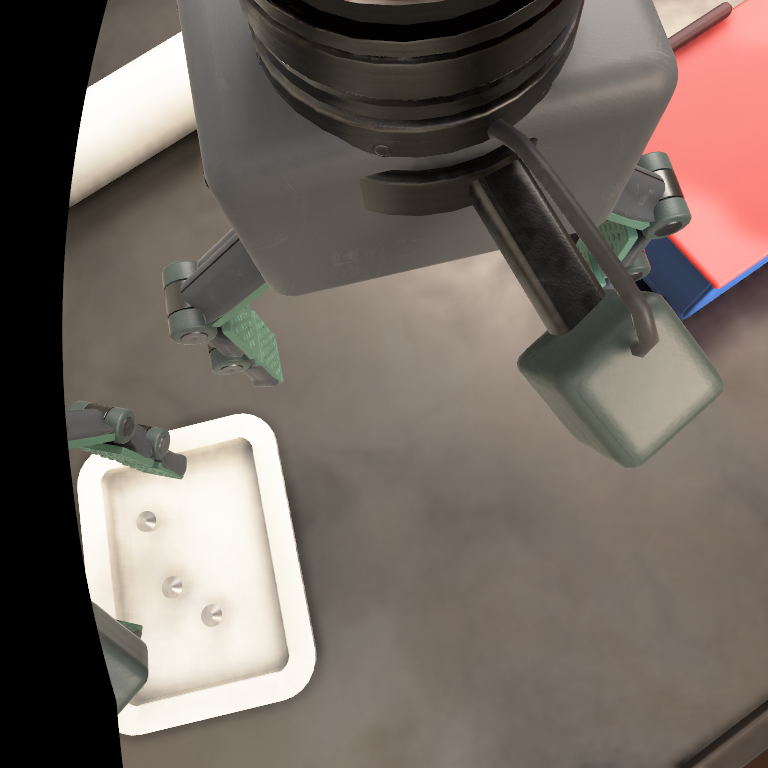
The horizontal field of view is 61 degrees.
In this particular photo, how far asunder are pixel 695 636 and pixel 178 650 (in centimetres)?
29.4

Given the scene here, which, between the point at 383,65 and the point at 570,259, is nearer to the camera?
the point at 383,65

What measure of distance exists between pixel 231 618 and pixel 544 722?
18.5 centimetres

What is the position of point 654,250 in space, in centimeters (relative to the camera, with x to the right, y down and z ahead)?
(16.0, -7.9, 38.5)

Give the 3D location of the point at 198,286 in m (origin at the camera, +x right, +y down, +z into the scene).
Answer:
(-0.061, -0.032, 0.213)

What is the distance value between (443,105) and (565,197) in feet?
0.085

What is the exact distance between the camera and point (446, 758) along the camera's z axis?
1.164ft

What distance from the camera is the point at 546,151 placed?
131 millimetres

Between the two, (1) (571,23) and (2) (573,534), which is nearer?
(1) (571,23)

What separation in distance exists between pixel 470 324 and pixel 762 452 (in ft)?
0.620

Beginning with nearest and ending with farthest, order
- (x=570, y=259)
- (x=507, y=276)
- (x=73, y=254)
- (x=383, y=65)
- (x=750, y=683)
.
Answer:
(x=383, y=65) < (x=570, y=259) < (x=750, y=683) < (x=507, y=276) < (x=73, y=254)

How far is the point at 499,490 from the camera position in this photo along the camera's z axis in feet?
1.281

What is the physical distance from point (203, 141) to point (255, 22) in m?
0.026

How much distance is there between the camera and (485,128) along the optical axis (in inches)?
4.61

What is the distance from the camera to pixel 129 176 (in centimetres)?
47.1

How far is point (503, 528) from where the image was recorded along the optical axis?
1.262 feet

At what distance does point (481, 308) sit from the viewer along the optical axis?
422 mm

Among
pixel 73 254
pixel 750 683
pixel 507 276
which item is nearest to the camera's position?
pixel 750 683

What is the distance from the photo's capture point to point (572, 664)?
1.188ft

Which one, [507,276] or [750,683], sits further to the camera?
[507,276]

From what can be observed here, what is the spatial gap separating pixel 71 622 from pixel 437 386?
1.296 ft

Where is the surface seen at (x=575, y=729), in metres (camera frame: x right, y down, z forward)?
(0.104, 0.188, 0.354)

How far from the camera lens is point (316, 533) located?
393mm
